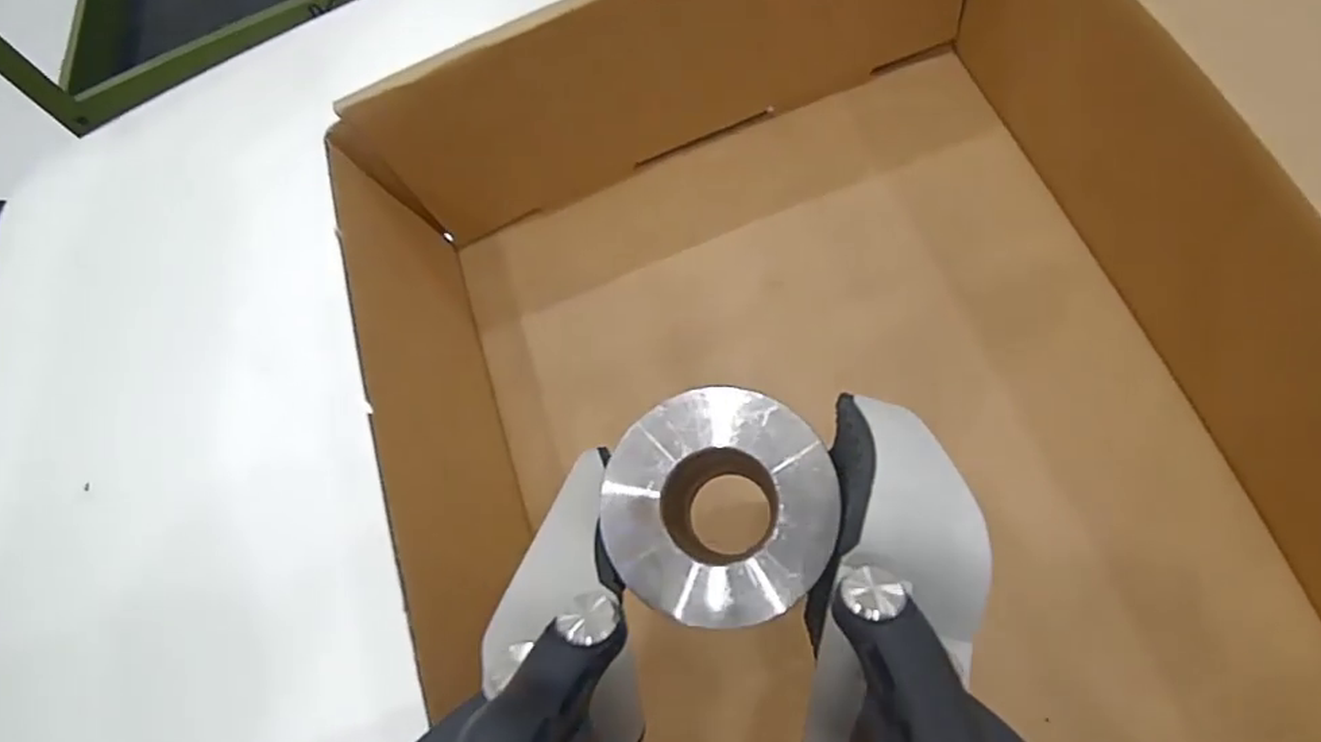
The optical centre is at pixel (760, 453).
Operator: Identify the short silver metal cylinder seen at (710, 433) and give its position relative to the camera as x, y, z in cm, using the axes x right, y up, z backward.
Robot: (-0.7, 0.3, -10.7)
